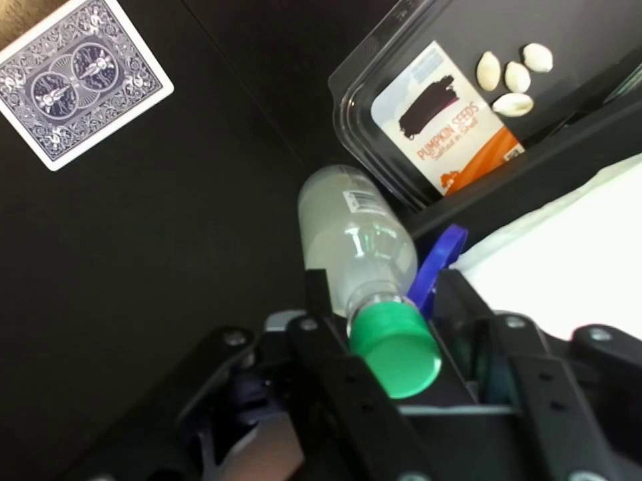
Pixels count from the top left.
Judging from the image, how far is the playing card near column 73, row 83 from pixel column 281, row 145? It comes to 4.7 inches.
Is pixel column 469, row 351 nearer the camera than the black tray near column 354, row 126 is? Yes
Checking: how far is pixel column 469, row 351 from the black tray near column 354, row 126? 6.7 inches or so.
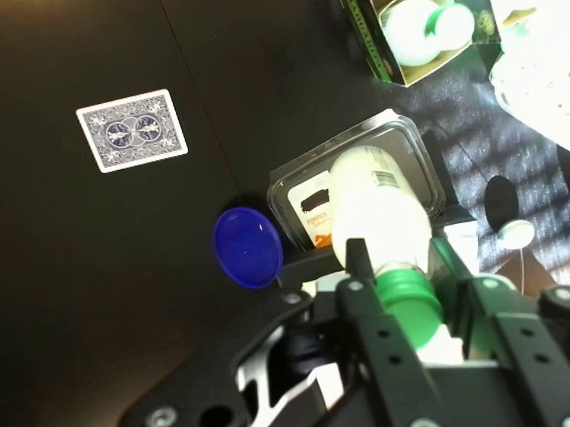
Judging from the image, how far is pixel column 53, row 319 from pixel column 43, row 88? It comes to 10.0 inches.
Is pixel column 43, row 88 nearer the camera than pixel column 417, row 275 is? No
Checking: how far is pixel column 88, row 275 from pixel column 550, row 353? 19.4 inches or so.
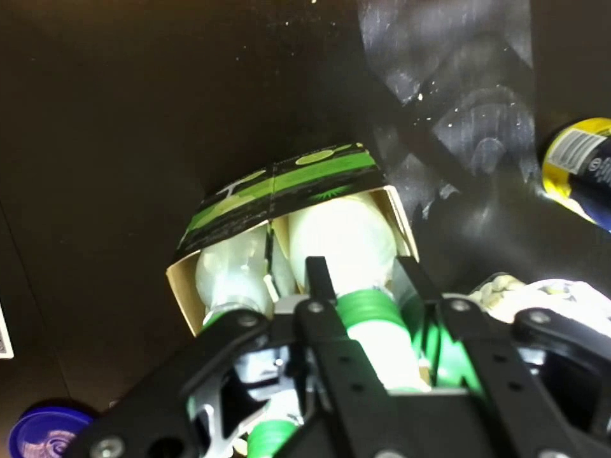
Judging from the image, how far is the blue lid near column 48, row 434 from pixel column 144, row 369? It comes to 4.4 inches.
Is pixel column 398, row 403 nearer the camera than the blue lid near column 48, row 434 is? Yes
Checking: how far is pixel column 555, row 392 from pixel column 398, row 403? 1.9 inches or so.
